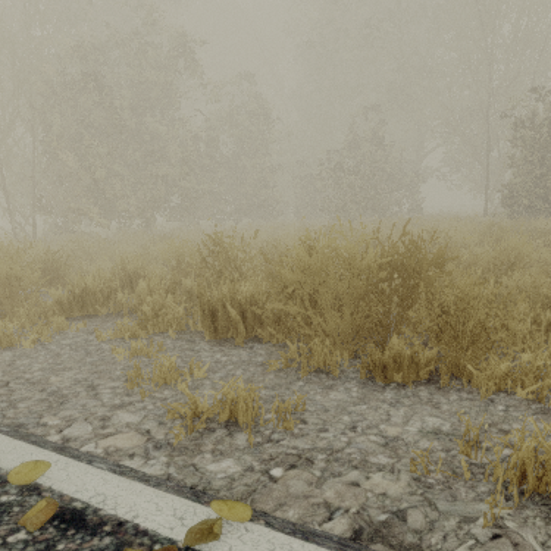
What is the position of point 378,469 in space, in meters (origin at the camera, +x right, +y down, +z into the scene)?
(0.38, 0.71, 1.62)

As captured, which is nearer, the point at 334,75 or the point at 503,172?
the point at 503,172

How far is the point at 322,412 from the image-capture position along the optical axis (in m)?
2.15

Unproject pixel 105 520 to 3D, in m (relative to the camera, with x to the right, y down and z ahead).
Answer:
(-0.44, 0.64, 1.13)

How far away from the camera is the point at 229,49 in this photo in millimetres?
34032

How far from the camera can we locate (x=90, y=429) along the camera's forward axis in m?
1.98

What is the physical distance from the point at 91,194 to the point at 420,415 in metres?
14.6

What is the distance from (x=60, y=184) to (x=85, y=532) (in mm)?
15601

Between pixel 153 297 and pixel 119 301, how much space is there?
926 mm

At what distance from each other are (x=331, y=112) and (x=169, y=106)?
543 inches

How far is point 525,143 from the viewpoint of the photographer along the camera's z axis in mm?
13765

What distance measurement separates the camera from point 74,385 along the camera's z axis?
2639 mm

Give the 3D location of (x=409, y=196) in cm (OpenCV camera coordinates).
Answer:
(619, -348, 2270)

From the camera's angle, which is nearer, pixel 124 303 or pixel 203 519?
pixel 203 519

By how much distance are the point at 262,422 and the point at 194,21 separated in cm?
3429

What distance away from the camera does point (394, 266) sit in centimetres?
286

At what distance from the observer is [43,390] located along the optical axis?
2.56m

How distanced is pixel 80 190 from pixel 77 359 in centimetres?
1290

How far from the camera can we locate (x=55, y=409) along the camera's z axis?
2261 millimetres

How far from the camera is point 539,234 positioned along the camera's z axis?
8.13 metres

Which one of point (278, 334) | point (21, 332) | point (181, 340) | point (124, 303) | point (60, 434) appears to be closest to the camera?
point (60, 434)

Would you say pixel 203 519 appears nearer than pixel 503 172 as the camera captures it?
Yes

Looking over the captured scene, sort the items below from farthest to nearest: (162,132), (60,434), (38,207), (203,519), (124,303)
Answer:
1. (162,132)
2. (38,207)
3. (124,303)
4. (60,434)
5. (203,519)
